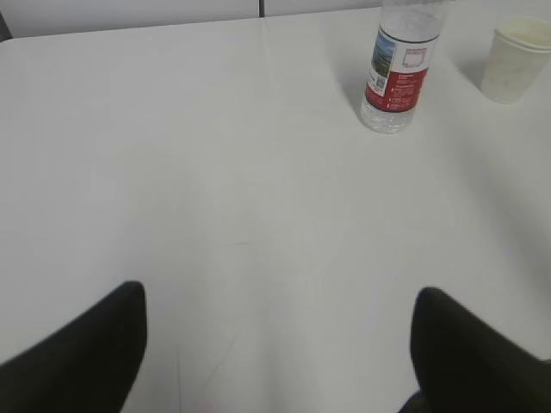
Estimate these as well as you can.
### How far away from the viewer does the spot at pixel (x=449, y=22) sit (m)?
0.681

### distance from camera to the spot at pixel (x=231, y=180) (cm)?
46.4

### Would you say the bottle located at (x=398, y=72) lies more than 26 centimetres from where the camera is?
yes

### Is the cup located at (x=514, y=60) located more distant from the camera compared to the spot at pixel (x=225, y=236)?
yes

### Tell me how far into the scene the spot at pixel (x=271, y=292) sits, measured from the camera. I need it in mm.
376

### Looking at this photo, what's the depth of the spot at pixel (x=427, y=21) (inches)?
15.7

